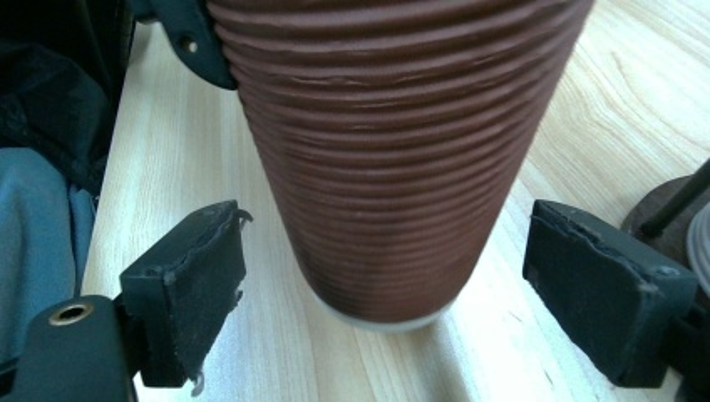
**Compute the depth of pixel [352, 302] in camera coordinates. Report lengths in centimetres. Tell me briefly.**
Depth: 10.9cm.

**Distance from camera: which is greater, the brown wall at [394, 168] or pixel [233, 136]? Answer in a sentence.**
It would be pixel [233, 136].

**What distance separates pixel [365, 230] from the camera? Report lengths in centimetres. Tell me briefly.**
About 8.2cm.

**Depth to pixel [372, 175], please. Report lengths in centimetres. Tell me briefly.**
Approximately 7.0cm.

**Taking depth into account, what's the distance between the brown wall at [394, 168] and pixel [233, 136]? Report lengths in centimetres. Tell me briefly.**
~20.2cm

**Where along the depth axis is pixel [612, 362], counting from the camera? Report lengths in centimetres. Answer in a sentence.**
I'd estimate 6.6cm.

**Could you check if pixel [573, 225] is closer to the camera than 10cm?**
Yep.

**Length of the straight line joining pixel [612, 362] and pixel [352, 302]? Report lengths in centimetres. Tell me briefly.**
Approximately 6.4cm.

